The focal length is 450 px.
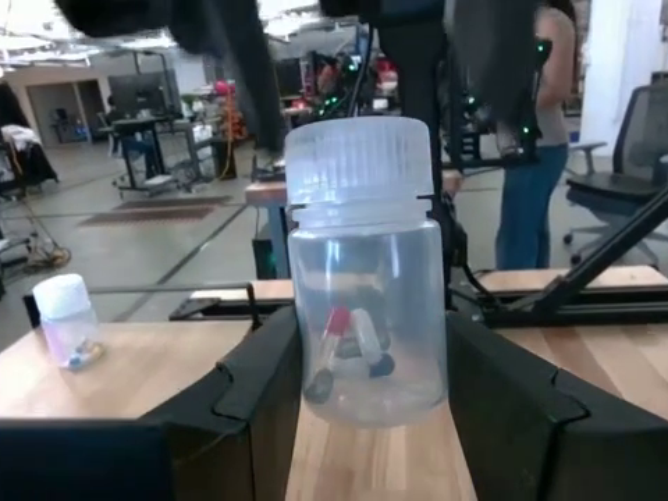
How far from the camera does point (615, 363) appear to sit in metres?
0.491

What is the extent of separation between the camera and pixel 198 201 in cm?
503.2

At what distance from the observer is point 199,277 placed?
2999mm

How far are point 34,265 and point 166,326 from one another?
400.4 cm

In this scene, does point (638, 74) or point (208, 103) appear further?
point (208, 103)

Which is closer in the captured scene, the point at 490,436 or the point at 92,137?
the point at 490,436

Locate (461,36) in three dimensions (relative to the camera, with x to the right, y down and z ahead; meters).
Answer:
(0.030, -0.050, 0.104)

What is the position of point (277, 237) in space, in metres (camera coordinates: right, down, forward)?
(-0.216, -0.051, 1.737)

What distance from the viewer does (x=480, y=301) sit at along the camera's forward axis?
1.964 feet

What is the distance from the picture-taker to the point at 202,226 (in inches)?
166.15

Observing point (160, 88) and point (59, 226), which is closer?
point (59, 226)

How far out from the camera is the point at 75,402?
28.5 cm

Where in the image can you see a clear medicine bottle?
[363,298]

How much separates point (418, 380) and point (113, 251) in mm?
4104

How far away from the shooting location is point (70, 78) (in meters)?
5.020

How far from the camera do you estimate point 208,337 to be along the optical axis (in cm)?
34.7

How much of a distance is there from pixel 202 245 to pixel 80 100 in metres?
2.924

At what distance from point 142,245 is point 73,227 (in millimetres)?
1301
